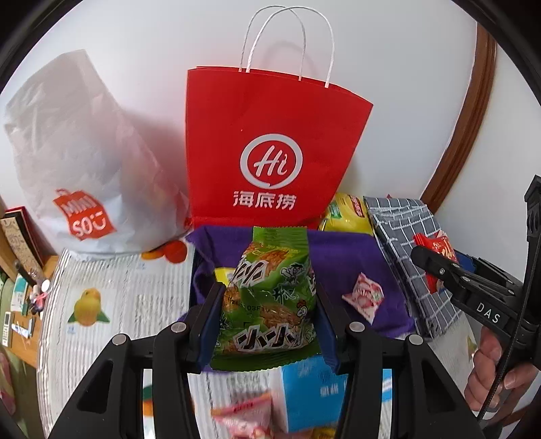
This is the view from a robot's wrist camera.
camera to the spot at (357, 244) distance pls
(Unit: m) around 0.380 meters
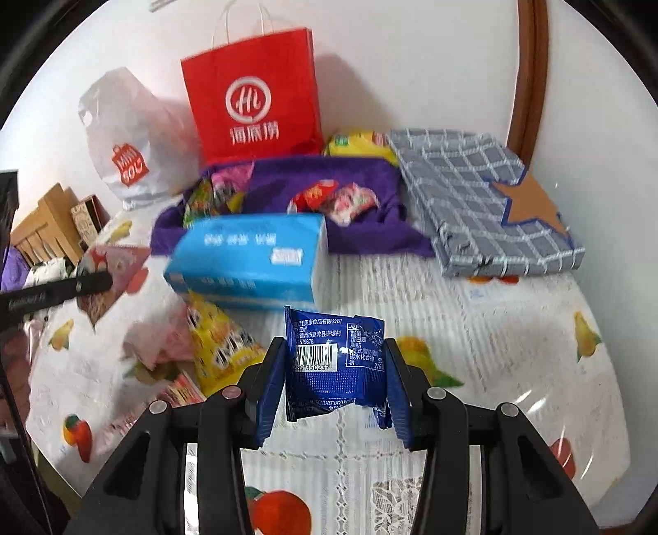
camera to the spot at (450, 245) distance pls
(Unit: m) around 0.238 meters
